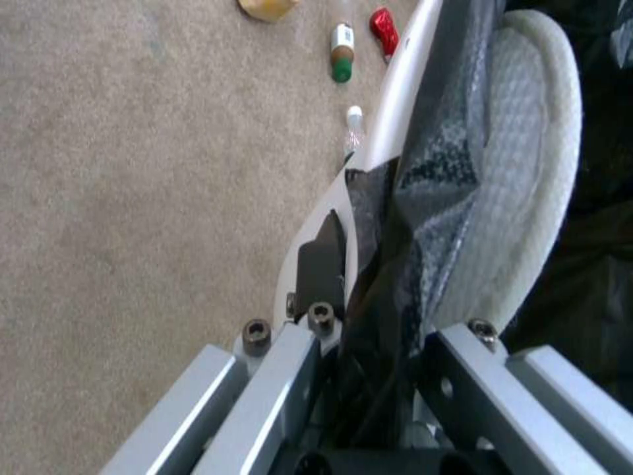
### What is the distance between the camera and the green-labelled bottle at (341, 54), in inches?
Approximately 27.2 inches.

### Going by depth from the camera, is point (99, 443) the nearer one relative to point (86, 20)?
Yes.

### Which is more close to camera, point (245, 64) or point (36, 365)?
Point (36, 365).

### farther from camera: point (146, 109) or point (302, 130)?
Point (302, 130).

